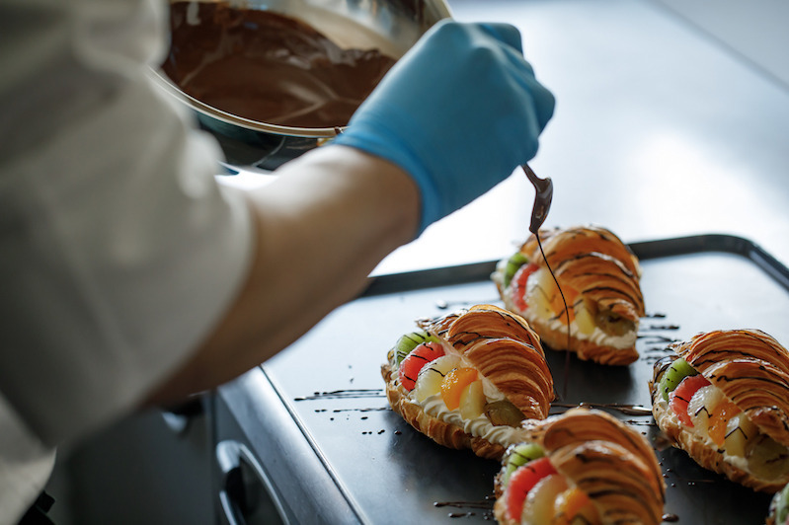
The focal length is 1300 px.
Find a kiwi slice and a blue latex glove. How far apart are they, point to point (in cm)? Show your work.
Kiwi slice: pixel (411, 343), depth ≈ 99.4 cm
Blue latex glove: pixel (454, 113), depth ≈ 78.6 cm
Difference across the image ≈ 15.4 cm
Depth difference = 99.4 − 78.6 = 20.8 cm
Total distance = √(difference across the image² + depth difference²) = √(15.4² + 20.8²) = 25.9 cm
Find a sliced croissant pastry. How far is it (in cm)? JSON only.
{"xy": [470, 380], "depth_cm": 96.3}
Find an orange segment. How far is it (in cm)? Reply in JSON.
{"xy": [574, 508], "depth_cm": 80.6}
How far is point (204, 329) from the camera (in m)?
0.674
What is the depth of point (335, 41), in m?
1.015
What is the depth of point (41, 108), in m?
0.635
